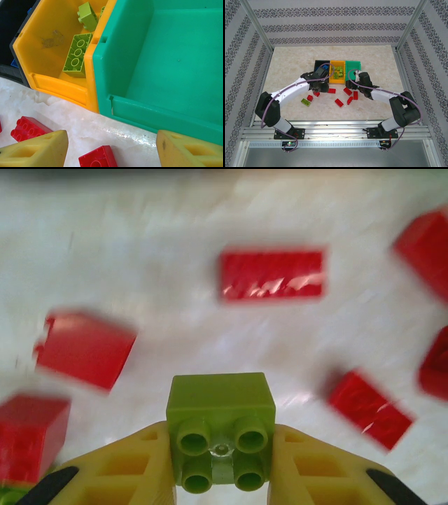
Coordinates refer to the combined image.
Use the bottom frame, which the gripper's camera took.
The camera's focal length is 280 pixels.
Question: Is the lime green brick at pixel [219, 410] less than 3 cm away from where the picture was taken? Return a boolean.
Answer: False

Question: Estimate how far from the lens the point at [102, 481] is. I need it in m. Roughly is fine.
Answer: Looks like 0.06 m.

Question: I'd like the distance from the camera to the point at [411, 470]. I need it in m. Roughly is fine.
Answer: Looks like 0.23 m.

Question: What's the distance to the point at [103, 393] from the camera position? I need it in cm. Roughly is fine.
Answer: I'd estimate 17 cm.

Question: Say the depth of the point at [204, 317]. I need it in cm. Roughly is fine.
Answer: I'd estimate 18 cm.

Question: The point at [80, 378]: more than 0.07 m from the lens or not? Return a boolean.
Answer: True

